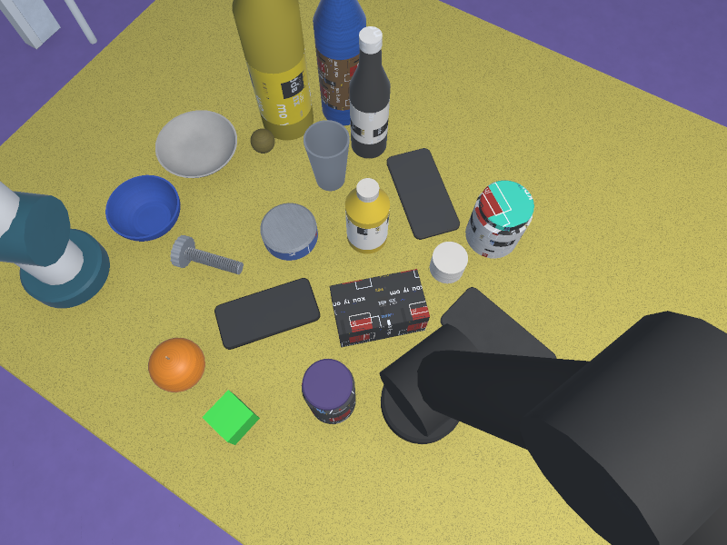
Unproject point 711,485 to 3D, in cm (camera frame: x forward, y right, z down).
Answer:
(22.7, 14.8, 9.1)

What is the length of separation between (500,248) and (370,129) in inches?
10.50

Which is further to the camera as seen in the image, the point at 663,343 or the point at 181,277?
the point at 181,277

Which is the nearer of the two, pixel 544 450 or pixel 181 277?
pixel 544 450

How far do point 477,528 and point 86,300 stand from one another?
2.067 feet

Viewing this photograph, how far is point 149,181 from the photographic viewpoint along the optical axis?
2.734ft

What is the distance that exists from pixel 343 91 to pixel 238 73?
0.24m

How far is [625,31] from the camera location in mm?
2045

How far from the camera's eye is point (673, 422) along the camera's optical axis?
0.753 feet

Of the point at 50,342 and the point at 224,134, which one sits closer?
the point at 50,342

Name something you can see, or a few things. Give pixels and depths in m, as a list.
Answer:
- bottle [367, 216]: 0.724 m
- box [379, 307]: 0.718 m
- jar [499, 219]: 0.726 m
- cylinder [448, 262]: 0.774 m

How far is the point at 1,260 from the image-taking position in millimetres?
658

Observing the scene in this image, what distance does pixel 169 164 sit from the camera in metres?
0.86

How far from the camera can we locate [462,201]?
2.812 feet

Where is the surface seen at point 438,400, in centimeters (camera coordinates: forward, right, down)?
(48.3, 6.8, 11.6)

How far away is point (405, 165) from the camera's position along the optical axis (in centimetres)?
87.3

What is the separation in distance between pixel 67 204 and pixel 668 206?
37.87 inches

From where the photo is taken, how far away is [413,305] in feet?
2.36
